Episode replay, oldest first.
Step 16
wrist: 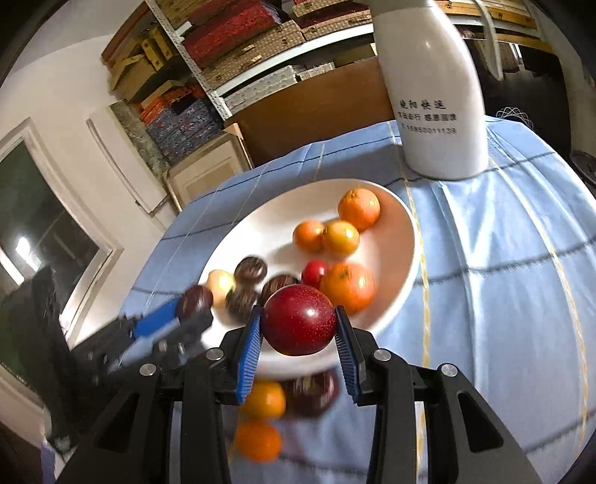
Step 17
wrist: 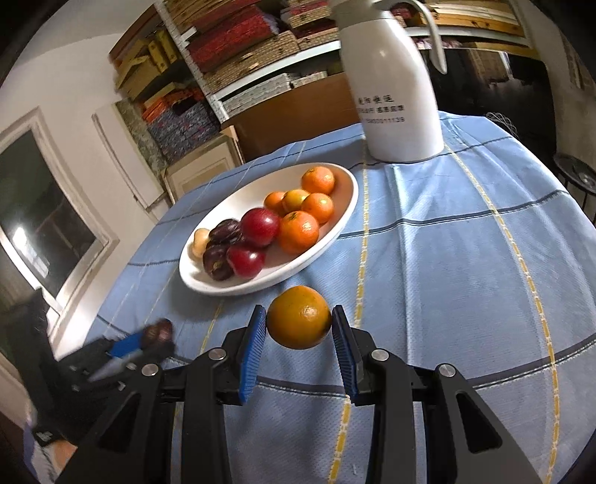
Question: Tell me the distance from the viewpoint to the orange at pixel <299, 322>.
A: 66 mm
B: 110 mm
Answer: B

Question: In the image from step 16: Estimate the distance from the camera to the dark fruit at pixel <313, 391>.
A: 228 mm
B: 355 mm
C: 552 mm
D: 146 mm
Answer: D

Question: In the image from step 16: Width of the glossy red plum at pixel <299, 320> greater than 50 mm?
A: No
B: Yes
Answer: A

